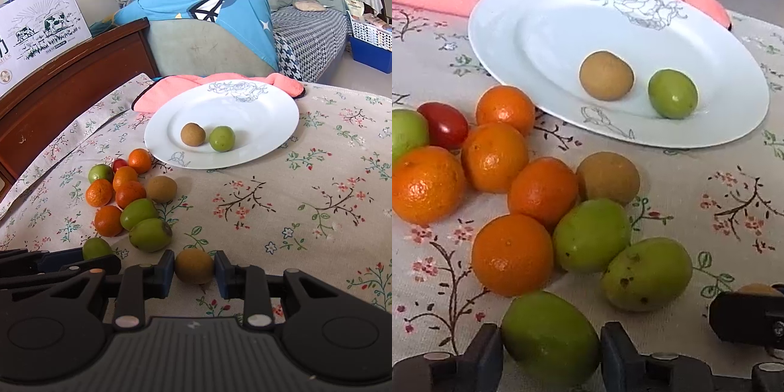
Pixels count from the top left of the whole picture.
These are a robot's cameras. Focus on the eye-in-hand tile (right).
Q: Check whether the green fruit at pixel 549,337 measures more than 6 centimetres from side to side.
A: no
